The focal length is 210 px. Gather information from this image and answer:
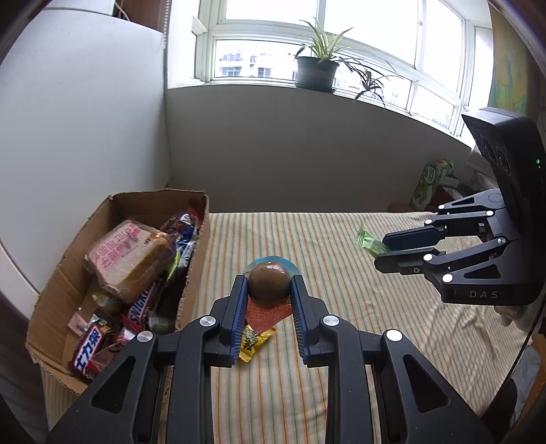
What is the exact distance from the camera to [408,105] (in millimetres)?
1257

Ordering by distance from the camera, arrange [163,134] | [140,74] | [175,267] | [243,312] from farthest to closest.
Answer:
[163,134], [140,74], [175,267], [243,312]

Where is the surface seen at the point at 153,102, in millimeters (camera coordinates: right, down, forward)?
(-326, -349, 451)

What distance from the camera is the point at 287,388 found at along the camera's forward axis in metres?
0.15

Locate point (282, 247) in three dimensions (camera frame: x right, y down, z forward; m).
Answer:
(0.019, 0.028, 0.285)

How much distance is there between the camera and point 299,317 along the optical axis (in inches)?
3.25

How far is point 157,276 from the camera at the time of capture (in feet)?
0.64

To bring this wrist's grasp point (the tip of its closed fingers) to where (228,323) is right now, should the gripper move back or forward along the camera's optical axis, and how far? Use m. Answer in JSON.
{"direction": "back", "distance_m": 0.055}

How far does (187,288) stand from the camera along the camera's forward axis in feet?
0.51

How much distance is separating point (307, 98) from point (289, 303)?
0.67 m

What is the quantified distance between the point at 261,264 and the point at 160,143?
613 millimetres

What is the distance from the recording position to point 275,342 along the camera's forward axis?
0.18 meters

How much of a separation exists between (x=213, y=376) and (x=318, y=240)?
0.741 feet

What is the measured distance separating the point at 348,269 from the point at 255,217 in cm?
16.1

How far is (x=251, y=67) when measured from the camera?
1.09 m

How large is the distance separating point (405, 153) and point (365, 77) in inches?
18.28

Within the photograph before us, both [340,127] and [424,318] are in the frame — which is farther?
[340,127]

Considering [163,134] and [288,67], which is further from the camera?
[288,67]

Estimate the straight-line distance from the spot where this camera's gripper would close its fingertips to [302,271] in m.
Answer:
0.14

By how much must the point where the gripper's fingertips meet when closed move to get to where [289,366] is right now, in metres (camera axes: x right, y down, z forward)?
(0.020, 0.097, 0.034)

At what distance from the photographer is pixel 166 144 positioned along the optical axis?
1.975ft

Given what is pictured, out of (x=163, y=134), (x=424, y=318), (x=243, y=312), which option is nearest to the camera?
(x=243, y=312)

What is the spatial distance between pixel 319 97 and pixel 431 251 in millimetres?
643

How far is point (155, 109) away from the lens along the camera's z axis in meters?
0.47

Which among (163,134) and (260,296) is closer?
(260,296)

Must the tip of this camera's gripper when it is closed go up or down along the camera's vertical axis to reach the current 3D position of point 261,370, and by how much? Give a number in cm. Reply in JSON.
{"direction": "down", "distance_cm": 9.7}

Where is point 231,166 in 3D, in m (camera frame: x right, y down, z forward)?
(-0.130, -0.211, 0.707)
